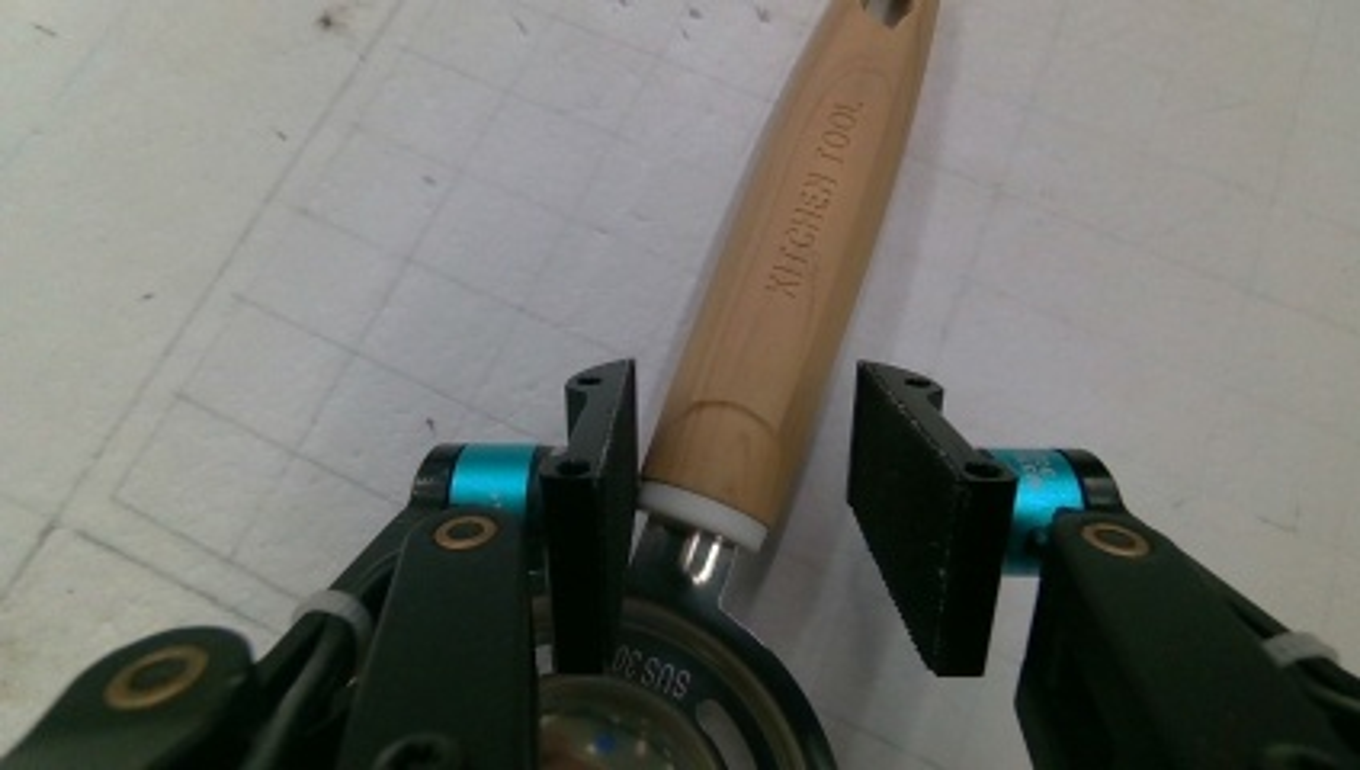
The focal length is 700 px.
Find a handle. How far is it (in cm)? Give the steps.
Position in the image: (742, 399)
Endpoints: (730, 237), (861, 281)
Apparent size = sqrt((861 - 730)^2 + (281 - 237)^2) = 138 px
Actual size: about 2.1 cm
Depth = focal length * actual size / apparent size = 700 * 2.1 / 138 = 10.7 cm
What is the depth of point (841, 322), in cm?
10.7
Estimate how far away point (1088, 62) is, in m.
0.14
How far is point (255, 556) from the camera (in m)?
0.11
